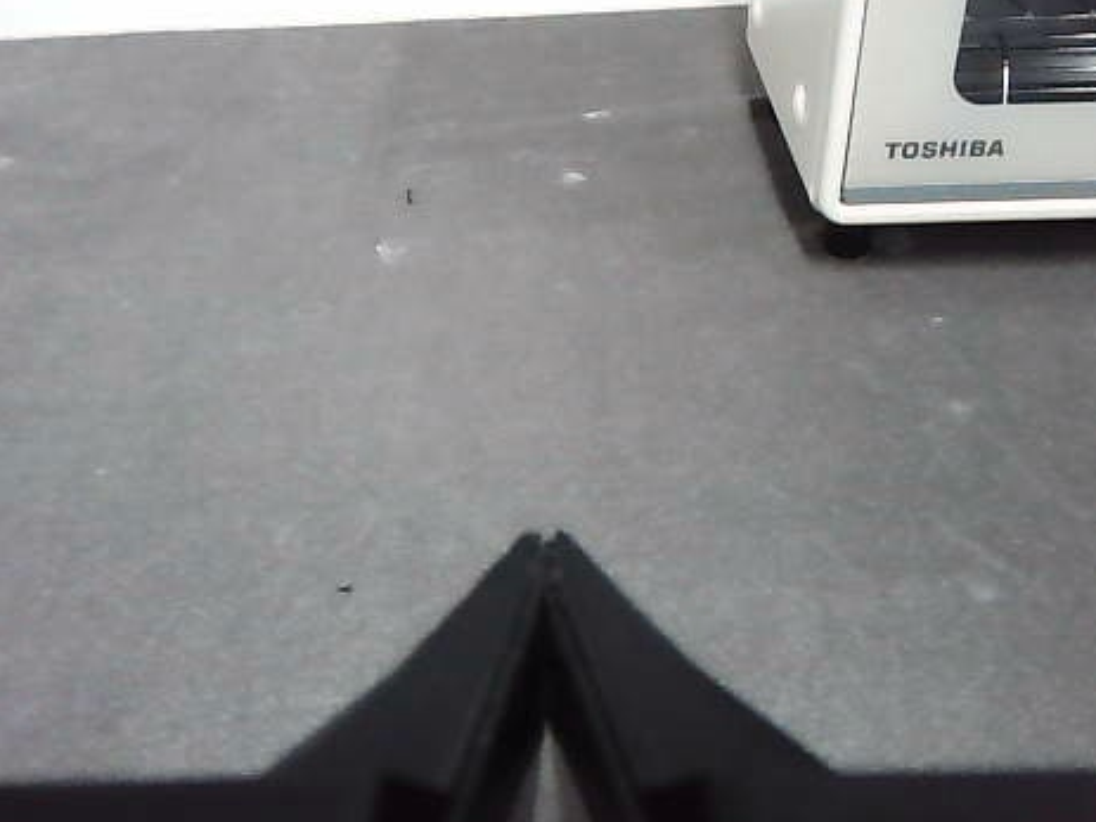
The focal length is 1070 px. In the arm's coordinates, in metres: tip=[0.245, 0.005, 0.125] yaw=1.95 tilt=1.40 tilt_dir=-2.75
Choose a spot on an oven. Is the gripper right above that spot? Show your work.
Oven: pixel (884, 20)
Spot straight below the gripper: below the image
Offset right in the image ≈ 0.110 m
Offset up in the image ≈ 0.270 m
Image right, in the arm's axes = (cos(yaw), sin(yaw)) = (cos(1.95), sin(1.95)) = (-0.370, 0.929)
Image up, in the arm's axes = (-sin(yaw), cos(yaw)) = (-0.929, -0.370)
Move = offset right × image right + offset up × image up = 0.110 × (-0.370, 0.929) + 0.270 × (-0.929, -0.370) = (-0.292, 0.002) m
Target = tip + move = (0.245, 0.005) + (-0.292, 0.002) = (-0.047, 0.007) m
Distance to move = √((-0.292)² + 0.002²) = 0.292 m
Lined up (within 0.02 m)? 0.292 ≥ 0.02, so no
